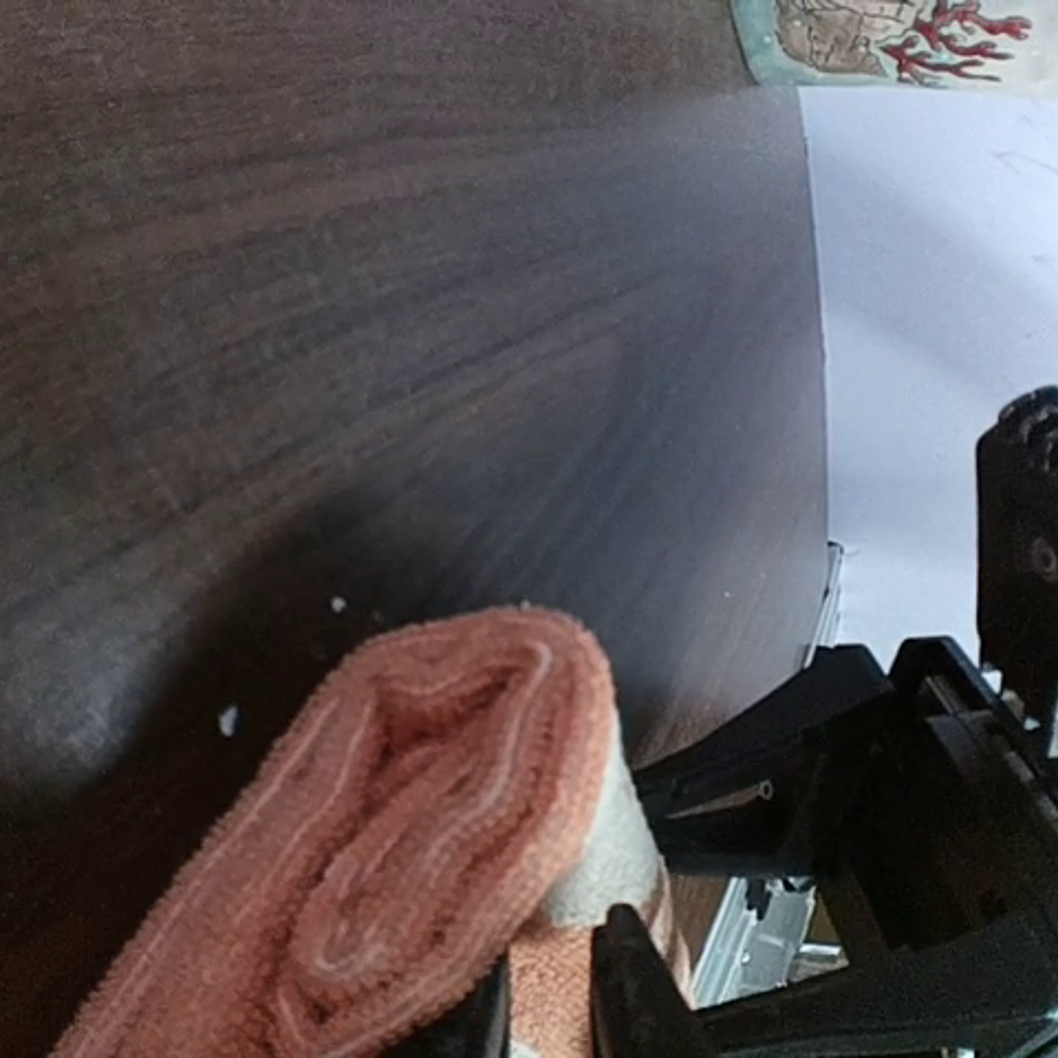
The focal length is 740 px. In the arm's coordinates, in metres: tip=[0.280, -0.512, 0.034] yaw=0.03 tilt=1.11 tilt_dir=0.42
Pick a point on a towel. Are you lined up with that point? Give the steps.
Towel: at (441, 821)
Spot straight below the gripper: (548, 934)
Error right in the picture ≈ -0.021 m
Error up in the picture ≈ 0.026 m
Picture right, in the arm's axes = (cos(yaw), sin(yaw)) = (cos(0.03), sin(0.03)) = (1.000, 0.030)
Picture up, in the arm's axes = (-sin(yaw), cos(yaw)) = (-0.030, 1.000)
Move = error right × picture right + error up × picture up = -0.021 × (1.000, 0.030) + 0.026 × (-0.030, 1.000) = (-0.022, 0.025) m
Target = tip + move = (0.280, -0.512) + (-0.022, 0.025) = (0.258, -0.487) m
Length of the move = √((-0.022)² + 0.025²) = 0.033 m
Lined up (within 0.02 m)? 0.033 ≥ 0.02, so no
